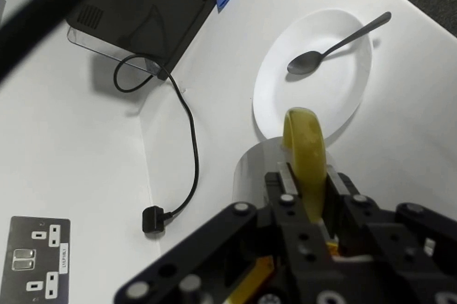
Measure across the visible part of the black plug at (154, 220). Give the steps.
Real span ≈ 5.0 cm
Opposite edges: (154, 206), (154, 233)
Span in pixels = 233 - 206 = 27 px
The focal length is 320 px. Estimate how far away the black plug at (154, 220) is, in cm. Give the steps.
Depth = focal length * real span / span in pixels = 320 * 5.0 / 27 = 59.3 cm
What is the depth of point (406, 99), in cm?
32.7
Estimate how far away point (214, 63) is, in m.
0.618
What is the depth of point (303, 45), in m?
0.443
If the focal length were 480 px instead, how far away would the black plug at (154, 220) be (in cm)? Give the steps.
Depth = focal length * real span / span in pixels = 480 * 5.0 / 27 = 88.9 cm
